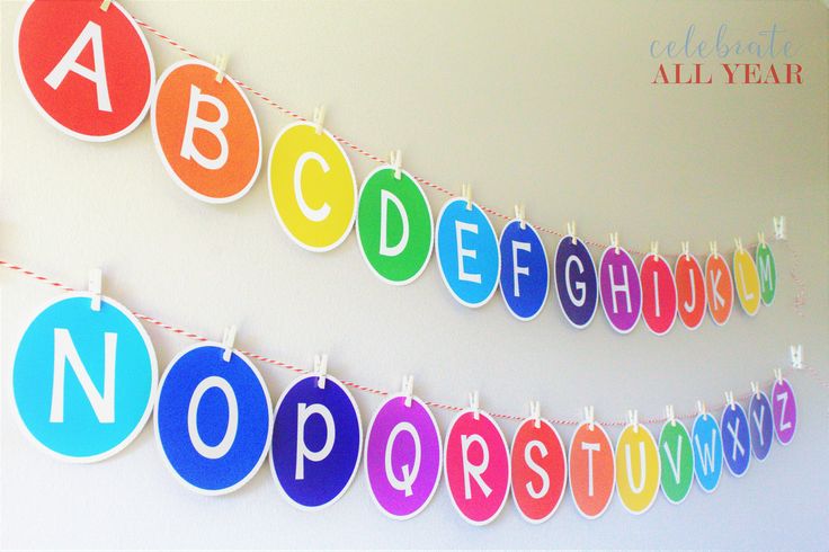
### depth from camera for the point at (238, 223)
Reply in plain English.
The depth of the point at (238, 223) is 74.7 cm.

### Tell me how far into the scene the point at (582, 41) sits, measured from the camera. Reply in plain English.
The camera sees the point at (582, 41) at a depth of 107.7 cm.

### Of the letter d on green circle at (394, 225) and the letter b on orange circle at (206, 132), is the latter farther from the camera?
nope

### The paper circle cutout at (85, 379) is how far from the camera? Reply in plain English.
The paper circle cutout at (85, 379) lies at roughly 64.7 cm from the camera.

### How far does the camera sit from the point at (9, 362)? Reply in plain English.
The point at (9, 362) appears at a camera distance of 63.2 cm.

